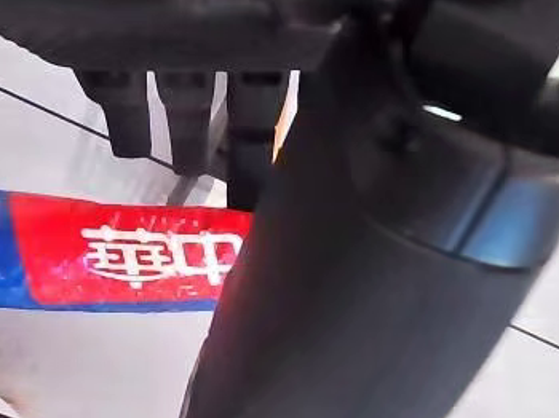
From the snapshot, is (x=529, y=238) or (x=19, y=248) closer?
(x=529, y=238)

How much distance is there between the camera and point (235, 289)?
0.073 meters

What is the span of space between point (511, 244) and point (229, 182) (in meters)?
0.097

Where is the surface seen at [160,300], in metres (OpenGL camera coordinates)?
(-0.029, -0.022, -0.116)

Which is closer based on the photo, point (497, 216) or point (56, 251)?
point (497, 216)

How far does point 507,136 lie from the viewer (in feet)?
0.204

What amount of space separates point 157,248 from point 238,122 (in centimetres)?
3.9

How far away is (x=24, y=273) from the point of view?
0.105 metres

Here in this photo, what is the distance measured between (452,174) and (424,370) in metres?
0.026

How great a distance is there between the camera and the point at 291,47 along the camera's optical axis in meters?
0.071

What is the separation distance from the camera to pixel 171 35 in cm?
6.6

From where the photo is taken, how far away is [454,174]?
5.1 cm

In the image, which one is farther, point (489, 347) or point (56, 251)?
point (56, 251)

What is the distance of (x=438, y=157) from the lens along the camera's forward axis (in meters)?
0.051

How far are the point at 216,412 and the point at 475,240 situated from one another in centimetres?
4.8

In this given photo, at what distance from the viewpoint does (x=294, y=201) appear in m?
0.062

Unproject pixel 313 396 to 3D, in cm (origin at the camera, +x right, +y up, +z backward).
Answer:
(0.4, -2.5, -6.6)

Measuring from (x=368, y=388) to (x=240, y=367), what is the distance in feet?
0.062

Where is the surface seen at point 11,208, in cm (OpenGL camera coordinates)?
(-6.3, 0.0, -10.9)

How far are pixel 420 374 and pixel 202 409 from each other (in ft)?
0.121

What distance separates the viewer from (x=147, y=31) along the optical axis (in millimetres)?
64
